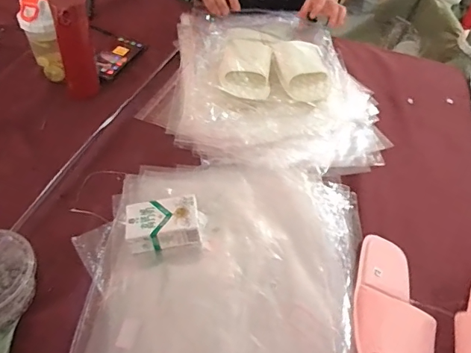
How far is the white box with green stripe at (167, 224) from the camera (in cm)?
64.6
